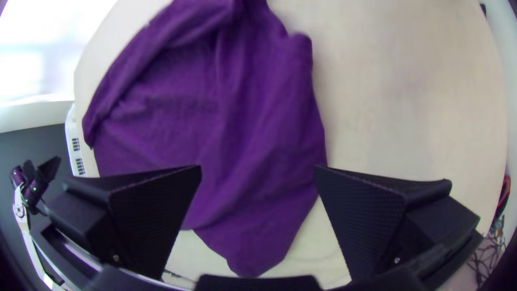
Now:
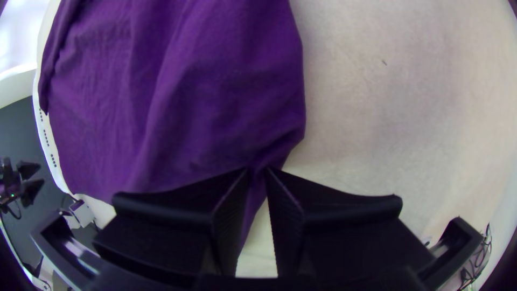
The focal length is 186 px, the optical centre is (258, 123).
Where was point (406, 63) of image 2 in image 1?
[383, 127]
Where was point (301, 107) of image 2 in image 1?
[324, 159]
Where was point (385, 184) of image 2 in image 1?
hidden
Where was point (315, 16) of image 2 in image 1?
[330, 109]
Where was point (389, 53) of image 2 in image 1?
[372, 124]
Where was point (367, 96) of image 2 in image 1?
[360, 150]
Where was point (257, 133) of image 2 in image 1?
[302, 175]
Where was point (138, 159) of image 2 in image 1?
[220, 192]
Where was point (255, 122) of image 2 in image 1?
[301, 169]
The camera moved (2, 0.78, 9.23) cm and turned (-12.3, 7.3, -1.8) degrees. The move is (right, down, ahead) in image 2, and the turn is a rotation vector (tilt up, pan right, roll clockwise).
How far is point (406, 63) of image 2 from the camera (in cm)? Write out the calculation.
Match in image 1: (383, 127)
Lens distortion: too large to triangulate
Depth: about 8.0 cm
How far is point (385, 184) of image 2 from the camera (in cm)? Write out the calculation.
Match in image 1: hidden, so can't triangulate
Depth: about 10.4 cm
